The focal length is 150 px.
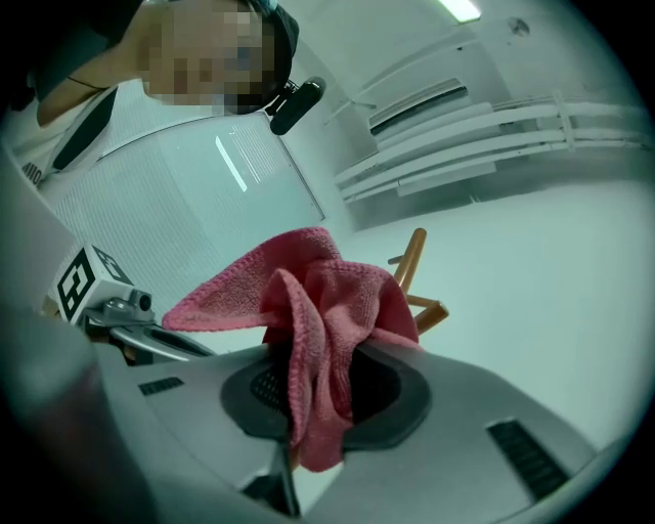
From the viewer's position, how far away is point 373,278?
101 millimetres

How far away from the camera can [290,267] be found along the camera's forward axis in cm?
10.7

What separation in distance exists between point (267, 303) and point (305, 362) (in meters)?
0.04

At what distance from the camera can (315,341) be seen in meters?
0.09

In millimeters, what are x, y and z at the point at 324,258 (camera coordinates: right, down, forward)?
(-2, -3, 108)

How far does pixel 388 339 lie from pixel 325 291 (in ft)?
0.18

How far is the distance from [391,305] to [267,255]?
0.10 m

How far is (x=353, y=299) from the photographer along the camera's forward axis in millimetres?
102

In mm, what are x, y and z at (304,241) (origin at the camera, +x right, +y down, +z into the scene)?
(-16, -14, 102)

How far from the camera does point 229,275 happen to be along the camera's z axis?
8.8 cm

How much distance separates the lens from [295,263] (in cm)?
10.7

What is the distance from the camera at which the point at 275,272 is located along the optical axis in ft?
0.33

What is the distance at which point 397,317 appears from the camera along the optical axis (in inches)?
4.27

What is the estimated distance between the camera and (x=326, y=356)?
0.300ft

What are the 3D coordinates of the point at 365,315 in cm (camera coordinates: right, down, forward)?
(2.5, 3.6, 9.9)

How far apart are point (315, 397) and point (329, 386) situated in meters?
0.01

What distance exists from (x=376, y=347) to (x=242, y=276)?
0.10m
